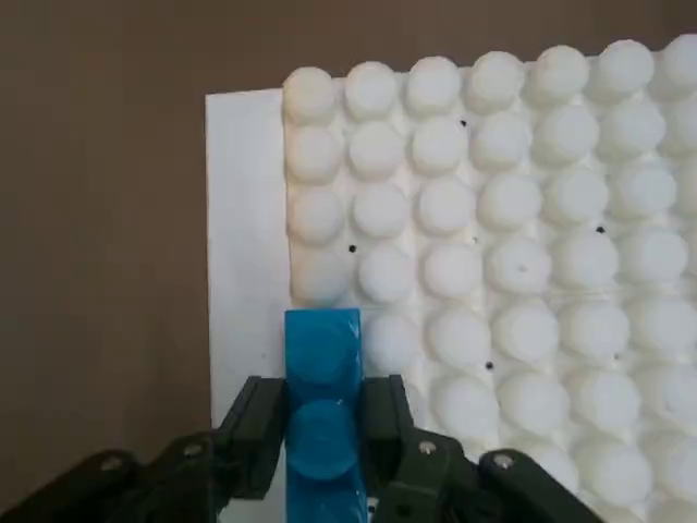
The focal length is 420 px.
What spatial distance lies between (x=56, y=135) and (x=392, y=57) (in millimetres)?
201

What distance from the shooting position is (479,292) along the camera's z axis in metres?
0.20

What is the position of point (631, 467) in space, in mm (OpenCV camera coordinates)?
(122, 88, 182)

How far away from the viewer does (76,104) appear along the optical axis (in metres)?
0.24

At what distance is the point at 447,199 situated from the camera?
0.20m

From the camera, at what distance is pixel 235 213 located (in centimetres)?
22.7

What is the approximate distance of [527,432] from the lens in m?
0.19

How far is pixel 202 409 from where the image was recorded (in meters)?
0.22

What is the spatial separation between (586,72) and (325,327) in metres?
0.18

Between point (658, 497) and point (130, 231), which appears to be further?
point (130, 231)

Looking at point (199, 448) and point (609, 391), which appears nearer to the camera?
point (199, 448)

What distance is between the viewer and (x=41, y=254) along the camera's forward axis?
0.760ft

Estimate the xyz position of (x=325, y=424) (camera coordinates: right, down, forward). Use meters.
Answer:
(-0.008, 0.049, 0.130)

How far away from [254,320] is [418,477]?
0.15m

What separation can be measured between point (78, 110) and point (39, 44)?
5.1 centimetres

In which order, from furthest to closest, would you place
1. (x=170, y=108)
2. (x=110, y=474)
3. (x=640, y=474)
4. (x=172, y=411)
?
(x=170, y=108), (x=172, y=411), (x=640, y=474), (x=110, y=474)

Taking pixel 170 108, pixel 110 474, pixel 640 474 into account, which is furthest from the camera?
pixel 170 108

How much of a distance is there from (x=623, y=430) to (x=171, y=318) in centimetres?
22.9

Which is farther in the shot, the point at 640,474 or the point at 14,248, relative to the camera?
the point at 14,248

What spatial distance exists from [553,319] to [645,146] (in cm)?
9.5

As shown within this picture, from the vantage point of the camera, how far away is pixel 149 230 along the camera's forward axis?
23.1cm

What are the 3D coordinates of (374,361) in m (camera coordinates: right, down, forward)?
(0.010, 0.044, 0.195)

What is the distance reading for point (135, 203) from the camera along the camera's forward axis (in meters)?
0.23
